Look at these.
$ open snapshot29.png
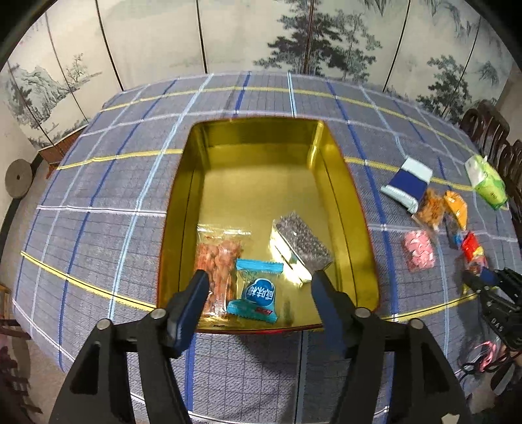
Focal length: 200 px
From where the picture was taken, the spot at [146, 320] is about 2.6 inches away.
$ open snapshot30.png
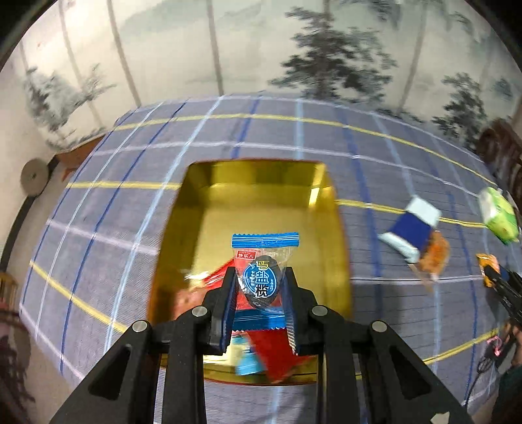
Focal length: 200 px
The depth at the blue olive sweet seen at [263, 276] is 4.3 inches.
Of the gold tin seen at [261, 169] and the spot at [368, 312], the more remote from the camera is the gold tin seen at [261, 169].
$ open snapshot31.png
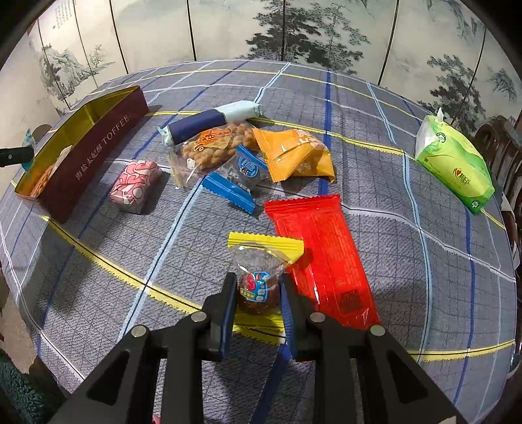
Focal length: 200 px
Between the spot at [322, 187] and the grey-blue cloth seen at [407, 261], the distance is 3.9 inches.
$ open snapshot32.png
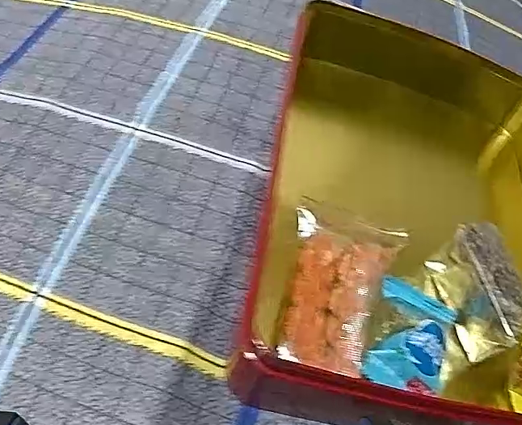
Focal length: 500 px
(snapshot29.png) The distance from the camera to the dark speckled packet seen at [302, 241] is 6.5 inches.
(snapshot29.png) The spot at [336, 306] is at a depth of 3.1 inches.
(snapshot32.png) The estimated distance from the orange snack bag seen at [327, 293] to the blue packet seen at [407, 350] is 1.6 inches.
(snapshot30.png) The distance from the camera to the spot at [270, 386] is 5.8 inches.
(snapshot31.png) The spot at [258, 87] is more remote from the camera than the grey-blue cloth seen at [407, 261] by 5.9 inches.
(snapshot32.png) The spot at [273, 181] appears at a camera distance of 7.7 inches.
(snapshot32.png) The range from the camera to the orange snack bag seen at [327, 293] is 8.2 inches.
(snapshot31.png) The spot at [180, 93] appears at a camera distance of 11.3 inches.
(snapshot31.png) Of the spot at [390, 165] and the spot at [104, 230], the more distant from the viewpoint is the spot at [390, 165].
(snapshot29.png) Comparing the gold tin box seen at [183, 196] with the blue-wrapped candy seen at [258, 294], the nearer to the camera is the blue-wrapped candy.
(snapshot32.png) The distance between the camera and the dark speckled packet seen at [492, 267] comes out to 8.4 inches.
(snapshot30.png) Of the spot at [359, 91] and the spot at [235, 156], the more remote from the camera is the spot at [359, 91].
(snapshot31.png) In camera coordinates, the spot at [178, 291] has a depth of 4.9 inches.
